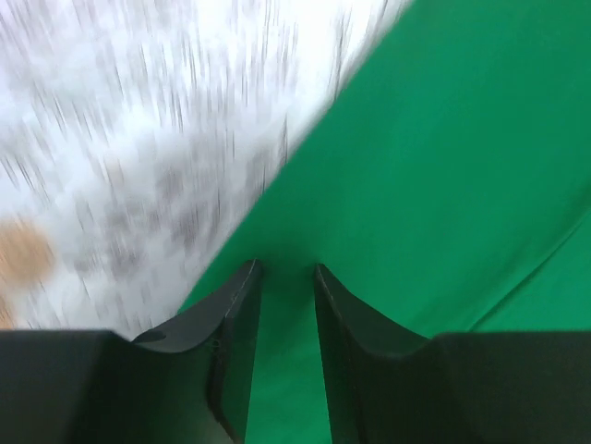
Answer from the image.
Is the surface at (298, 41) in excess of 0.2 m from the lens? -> nope
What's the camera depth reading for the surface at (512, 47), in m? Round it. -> 0.13 m
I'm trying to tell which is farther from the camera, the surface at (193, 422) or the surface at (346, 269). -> the surface at (346, 269)
